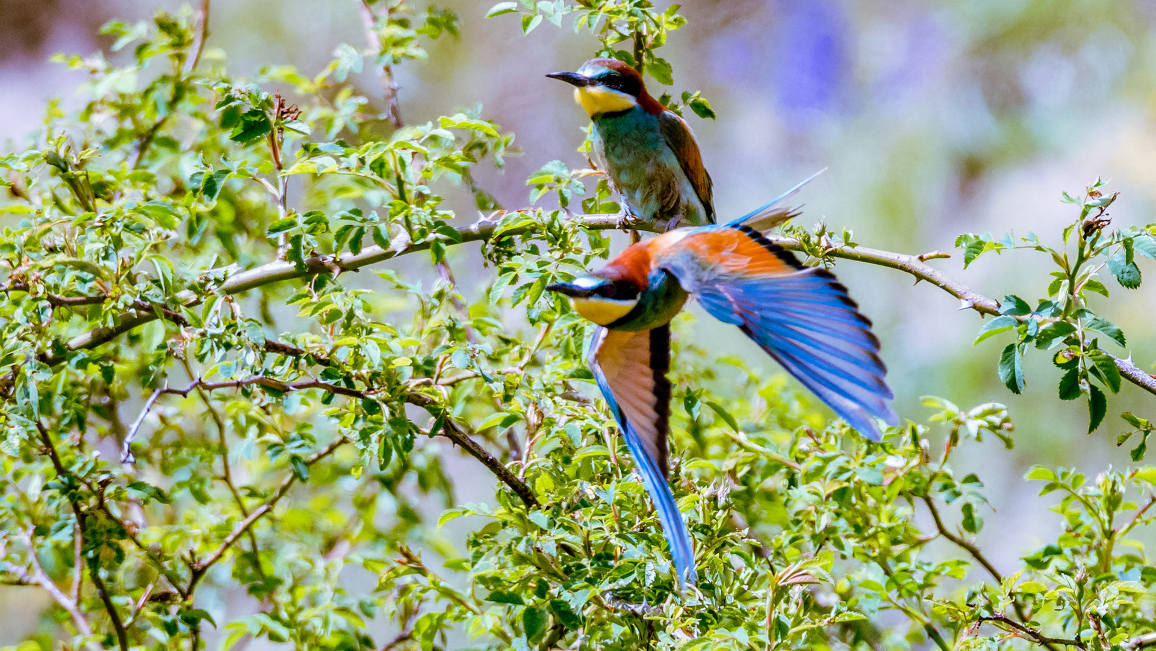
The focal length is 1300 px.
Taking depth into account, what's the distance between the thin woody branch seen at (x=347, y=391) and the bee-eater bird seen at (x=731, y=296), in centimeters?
approximately 21.5cm
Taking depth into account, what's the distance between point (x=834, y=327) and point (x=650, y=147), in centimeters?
approximately 38.3cm
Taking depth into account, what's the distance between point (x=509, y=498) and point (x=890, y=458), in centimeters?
approximately 23.7cm
